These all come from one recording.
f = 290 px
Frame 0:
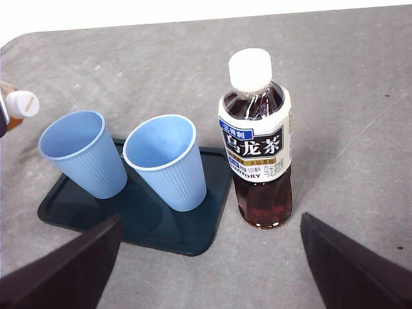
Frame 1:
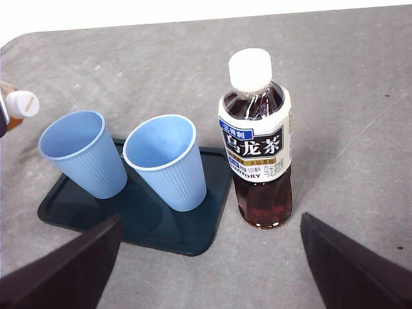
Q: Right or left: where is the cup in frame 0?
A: left
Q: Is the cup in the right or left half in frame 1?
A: left
